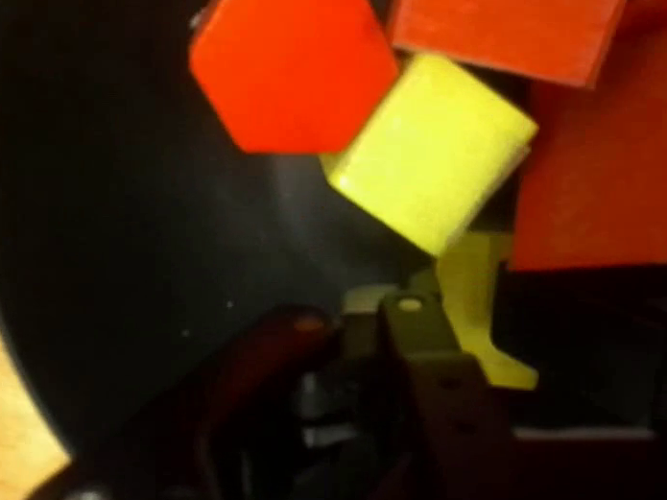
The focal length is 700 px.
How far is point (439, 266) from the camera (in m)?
0.161
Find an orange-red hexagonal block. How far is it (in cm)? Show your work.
Position in the image: (300, 64)
Edge pixels: (203, 91), (374, 10)
Size in the image = √((374 − 203)² + (91 − 10)²) = 189 px
Real size ≈ 3.4 cm
Distance = focal length × real size / size in the image = 700 × 3.4 / 189 = 12.6 cm
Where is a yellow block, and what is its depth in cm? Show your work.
Position in the image: (434, 152)
Edge pixels: (373, 215), (484, 84)
Size in the image = √((484 − 373)² + (215 − 84)²) = 172 px
Real size ≈ 3.3 cm
Distance = focal length × real size / size in the image = 700 × 3.3 / 172 = 13.4 cm
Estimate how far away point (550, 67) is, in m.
0.120
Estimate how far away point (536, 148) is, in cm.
14.9
